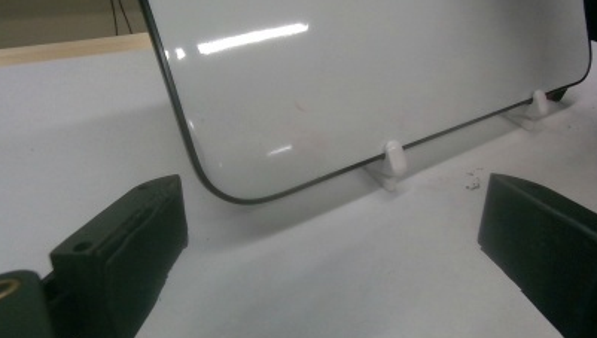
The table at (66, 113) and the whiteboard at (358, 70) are 9.0 inches apart.
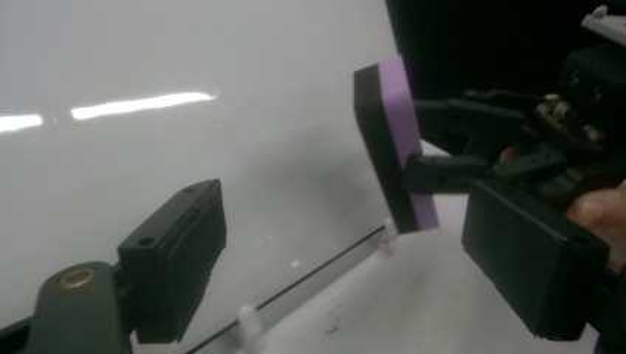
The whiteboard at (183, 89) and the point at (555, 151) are 8.7 inches apart.
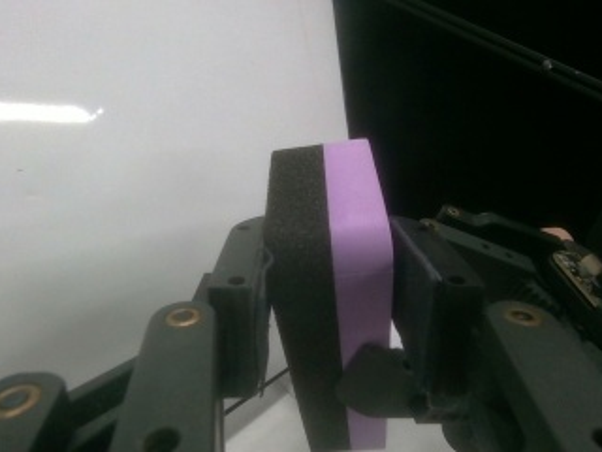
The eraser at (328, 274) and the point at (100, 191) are 5.0 inches apart.
